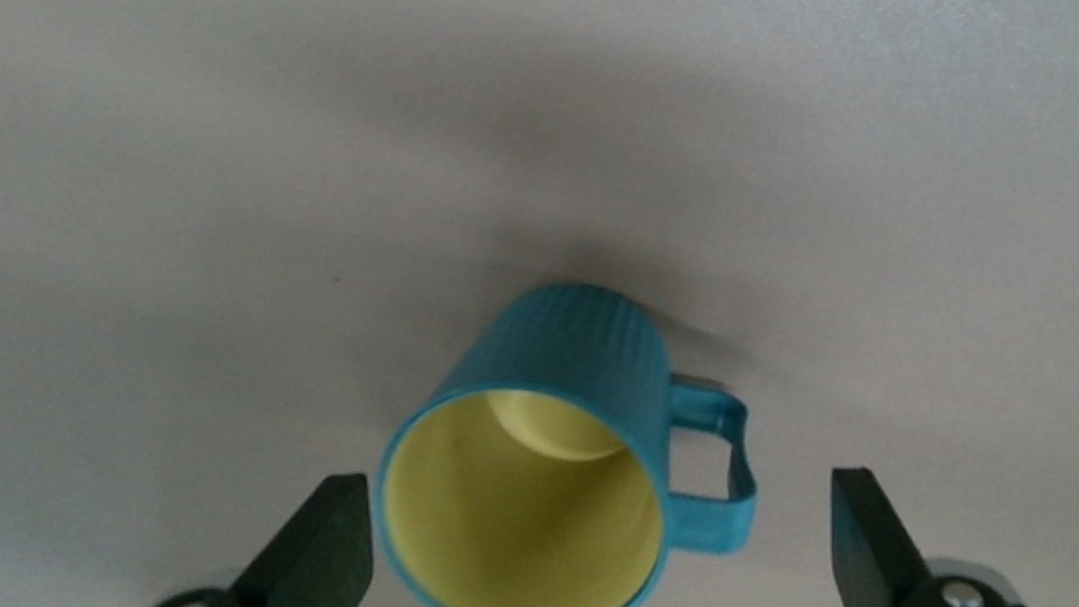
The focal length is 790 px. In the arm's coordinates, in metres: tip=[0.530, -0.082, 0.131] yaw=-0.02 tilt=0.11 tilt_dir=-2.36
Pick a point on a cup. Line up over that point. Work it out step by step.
Cup: at (551, 492)
Going straight down, the gripper lands at: (648, 288)
Gap right in the image ~ -0.035 m
Gap up in the image ~ -0.072 m
Image right, in the arm's axes = (cos(yaw), sin(yaw)) = (cos(-0.02), sin(-0.02)) = (1.000, -0.020)
Image up, in the arm's axes = (-sin(yaw), cos(yaw)) = (0.020, 1.000)
Move = gap right * image right + gap up * image up = -0.035 * (1.000, -0.020) + (-0.072) * (0.020, 1.000) = (-0.036, -0.071) m
Goal = tip + move = (0.530, -0.082) + (-0.036, -0.071) = (0.494, -0.153) m
Length of the move = sqrt((-0.036)**2 + (-0.071)**2) = 0.080 m
Lined up before moving (within 0.02 m)? 0.080 >= 0.02, so no
